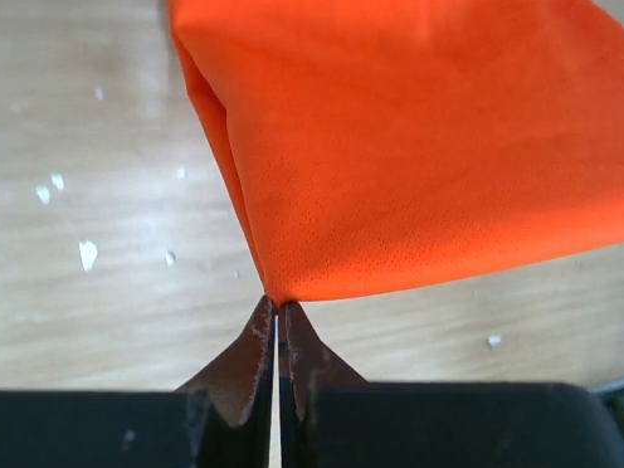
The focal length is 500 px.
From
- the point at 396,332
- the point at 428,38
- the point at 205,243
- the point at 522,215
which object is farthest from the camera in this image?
the point at 396,332

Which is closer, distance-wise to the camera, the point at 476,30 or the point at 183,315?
the point at 476,30

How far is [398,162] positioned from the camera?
17.7 cm

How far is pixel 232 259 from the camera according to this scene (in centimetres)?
31.6

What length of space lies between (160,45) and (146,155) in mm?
58

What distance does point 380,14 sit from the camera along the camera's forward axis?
0.882 ft

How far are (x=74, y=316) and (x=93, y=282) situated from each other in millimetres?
25

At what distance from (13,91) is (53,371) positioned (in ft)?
0.546

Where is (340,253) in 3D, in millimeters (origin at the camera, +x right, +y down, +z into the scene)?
(8, 6, 148)

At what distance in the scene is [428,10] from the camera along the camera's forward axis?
0.278 meters

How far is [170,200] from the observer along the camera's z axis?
11.23 inches

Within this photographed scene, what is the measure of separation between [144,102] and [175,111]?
1.7 centimetres

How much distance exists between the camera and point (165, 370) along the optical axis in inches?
12.80

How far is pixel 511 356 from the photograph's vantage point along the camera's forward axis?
0.467m

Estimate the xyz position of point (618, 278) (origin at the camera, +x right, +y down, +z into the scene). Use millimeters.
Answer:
(297, 43, 487)

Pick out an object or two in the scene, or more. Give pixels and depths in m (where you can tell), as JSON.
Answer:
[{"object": "table", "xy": [1, 115], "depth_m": 0.236}, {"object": "orange tee", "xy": [428, 127]}]

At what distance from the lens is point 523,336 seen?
18.23 inches

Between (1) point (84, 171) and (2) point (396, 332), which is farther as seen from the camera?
(2) point (396, 332)
